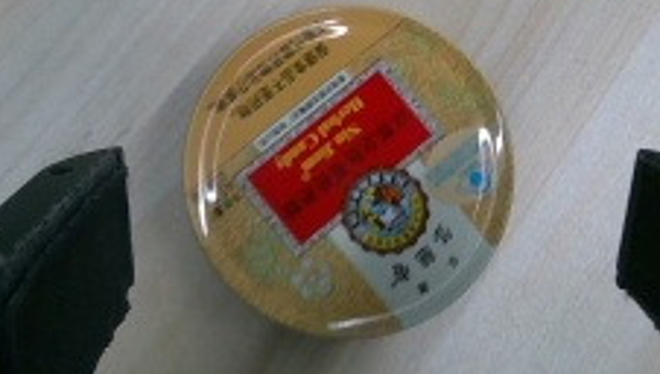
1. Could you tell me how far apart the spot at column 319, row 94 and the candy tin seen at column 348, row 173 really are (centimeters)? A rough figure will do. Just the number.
2
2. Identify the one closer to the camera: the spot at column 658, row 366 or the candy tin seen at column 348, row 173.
candy tin seen at column 348, row 173
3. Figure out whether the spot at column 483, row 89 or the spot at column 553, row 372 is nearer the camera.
spot at column 483, row 89
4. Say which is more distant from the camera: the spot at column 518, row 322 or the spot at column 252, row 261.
spot at column 518, row 322
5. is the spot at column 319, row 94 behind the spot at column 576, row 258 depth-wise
no
